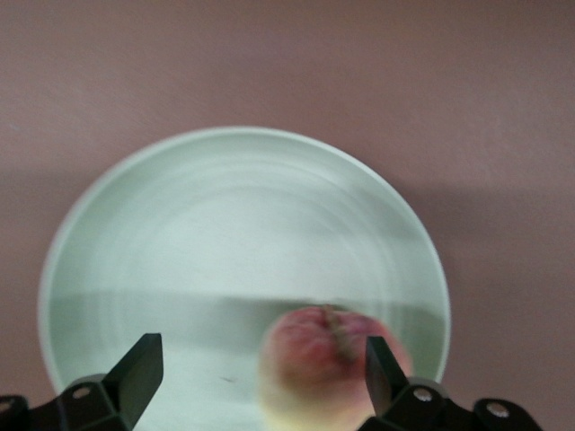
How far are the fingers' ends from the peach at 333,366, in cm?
roughly 3.4 cm
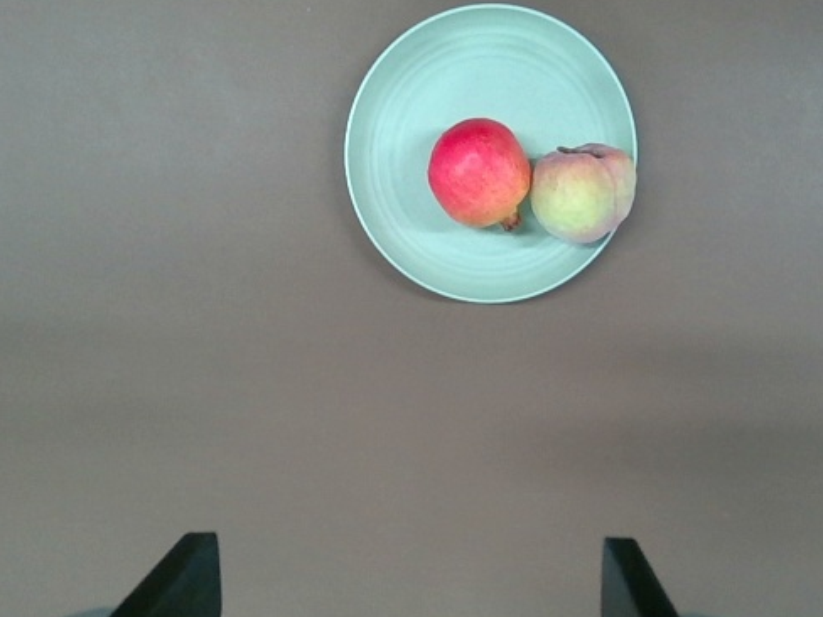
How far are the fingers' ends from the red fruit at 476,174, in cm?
roughly 34.3 cm
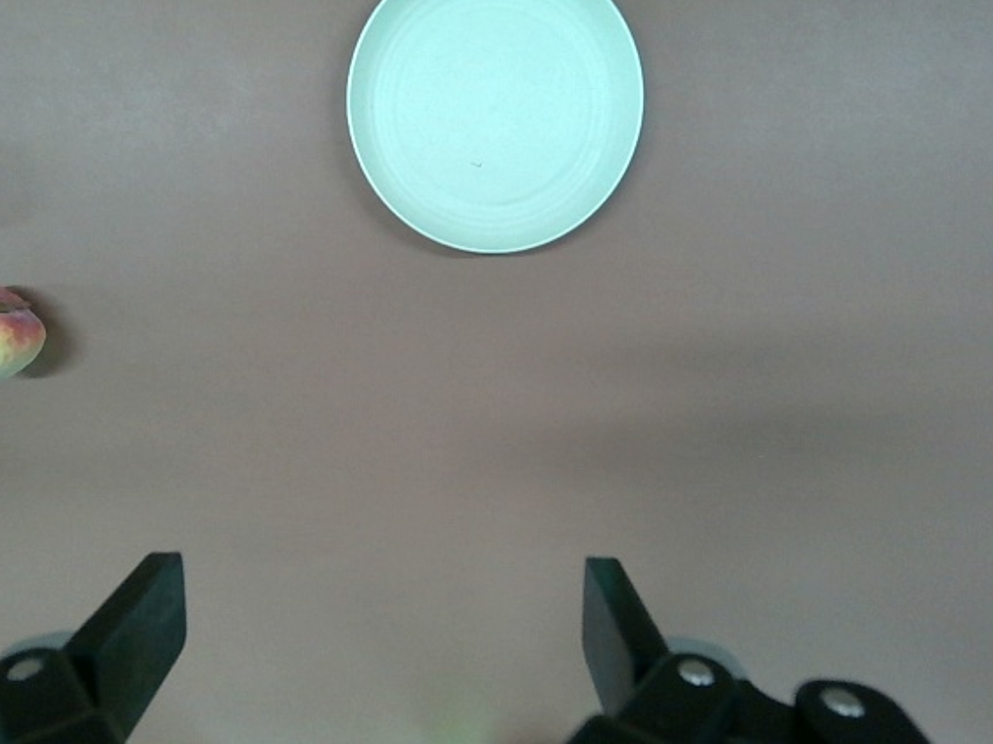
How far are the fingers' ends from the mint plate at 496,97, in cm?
roughly 44.6 cm
